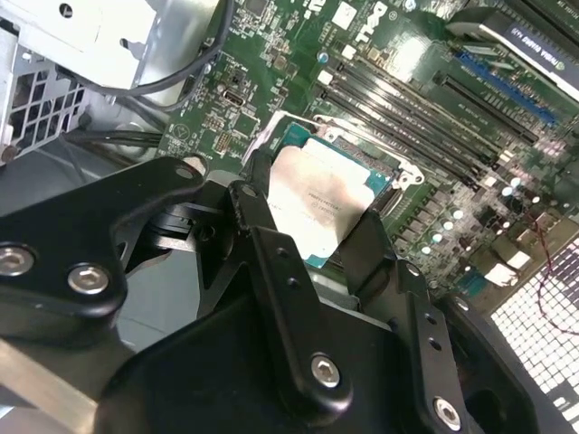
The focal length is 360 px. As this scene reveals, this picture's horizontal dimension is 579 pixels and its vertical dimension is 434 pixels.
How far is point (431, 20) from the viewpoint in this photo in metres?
0.235

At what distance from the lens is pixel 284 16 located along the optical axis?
0.768ft

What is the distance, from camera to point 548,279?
0.276 metres

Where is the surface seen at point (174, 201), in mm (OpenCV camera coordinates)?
(-31, -4, 96)

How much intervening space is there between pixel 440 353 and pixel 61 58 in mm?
199

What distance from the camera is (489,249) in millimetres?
313

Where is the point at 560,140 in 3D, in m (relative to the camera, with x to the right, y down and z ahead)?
(0.211, -0.058, 0.274)

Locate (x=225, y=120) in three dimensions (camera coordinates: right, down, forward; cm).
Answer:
(-4.7, -7.1, 26.7)

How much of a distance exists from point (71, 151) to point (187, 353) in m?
0.256

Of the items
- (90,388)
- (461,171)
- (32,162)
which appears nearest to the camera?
(90,388)

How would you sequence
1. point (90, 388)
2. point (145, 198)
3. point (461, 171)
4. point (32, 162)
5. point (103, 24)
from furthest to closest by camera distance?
point (461, 171) → point (32, 162) → point (103, 24) → point (145, 198) → point (90, 388)

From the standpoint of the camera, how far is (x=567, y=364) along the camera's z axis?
23.9cm

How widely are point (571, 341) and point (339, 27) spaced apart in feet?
0.872

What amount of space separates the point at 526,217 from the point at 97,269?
12.97 inches

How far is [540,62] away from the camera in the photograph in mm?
182

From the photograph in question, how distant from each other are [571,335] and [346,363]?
0.263 meters

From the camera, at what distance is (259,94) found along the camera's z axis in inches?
10.15

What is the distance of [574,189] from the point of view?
277 mm

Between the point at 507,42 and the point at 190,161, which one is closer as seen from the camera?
the point at 507,42

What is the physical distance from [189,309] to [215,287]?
0.439ft

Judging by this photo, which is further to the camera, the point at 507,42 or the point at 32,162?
the point at 32,162

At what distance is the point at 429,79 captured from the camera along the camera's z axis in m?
0.252

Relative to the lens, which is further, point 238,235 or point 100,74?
point 100,74
